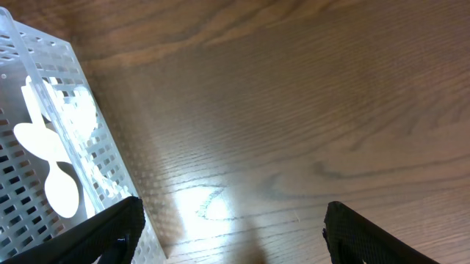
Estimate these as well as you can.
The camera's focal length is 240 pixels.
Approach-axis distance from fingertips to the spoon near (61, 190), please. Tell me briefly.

To be level with the spoon near (61, 190), the gripper must still advance 6.6 inches.

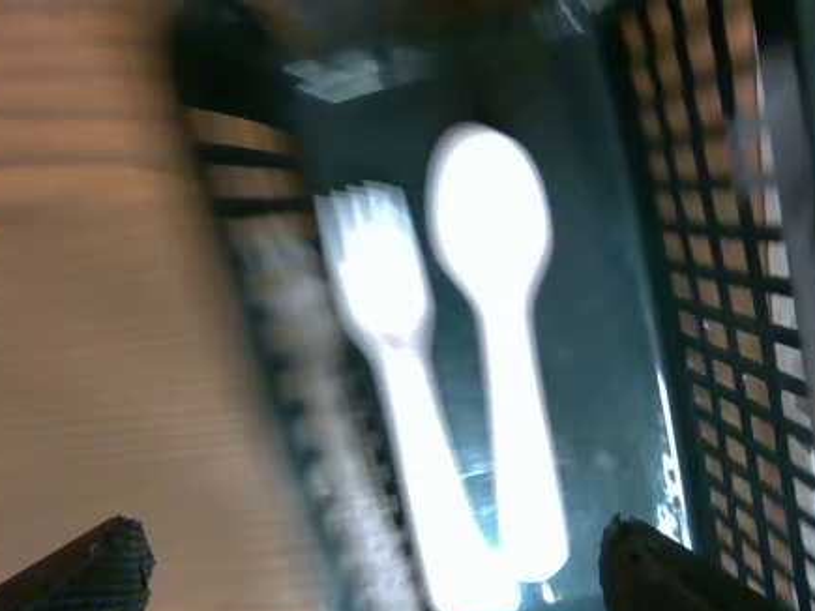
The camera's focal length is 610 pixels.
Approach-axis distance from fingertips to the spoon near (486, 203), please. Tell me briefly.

To be level with the spoon near (486, 203), the gripper must still advance 5.2 inches.

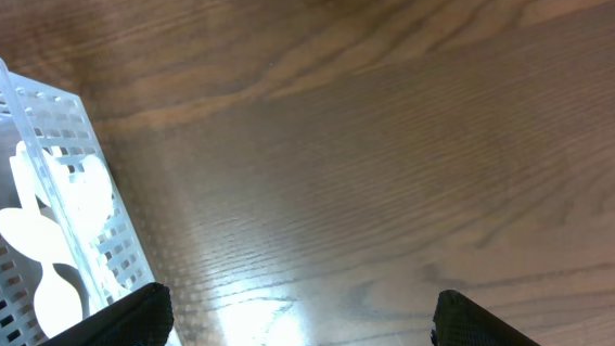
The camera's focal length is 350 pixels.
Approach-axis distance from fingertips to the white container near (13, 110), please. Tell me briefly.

To be level with the white container near (13, 110), the gripper must still advance 5.7 inches.

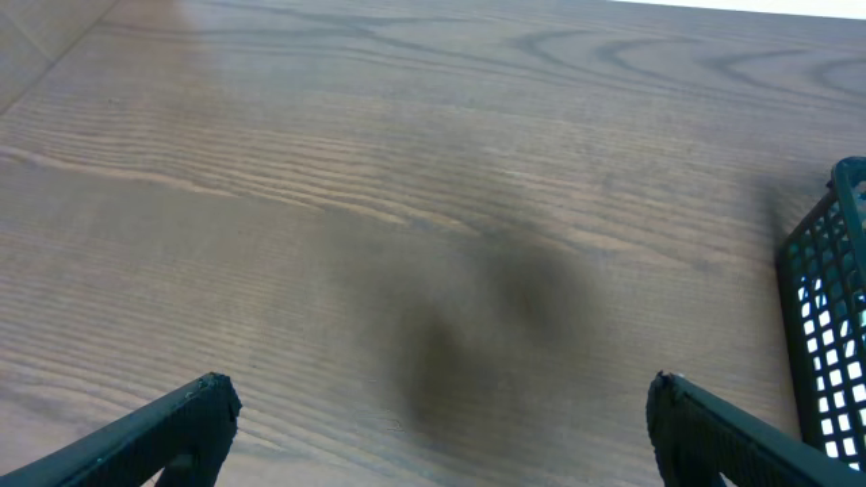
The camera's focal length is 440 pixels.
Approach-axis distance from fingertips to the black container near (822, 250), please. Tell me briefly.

To be level with the black container near (822, 250), the gripper must still advance 6.8 inches.

